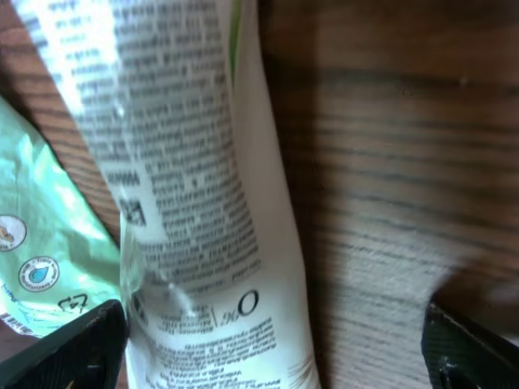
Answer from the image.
How much space is there between your fingertips and the white tube at <154, 61>?
Answer:
71mm
Lining up with the green packet at <22, 241> — what's the left/right and up/down move for the gripper?
Answer:
92mm left, 3mm up
how far ahead along the gripper direction is the green packet at <22, 241>
Answer:
35mm
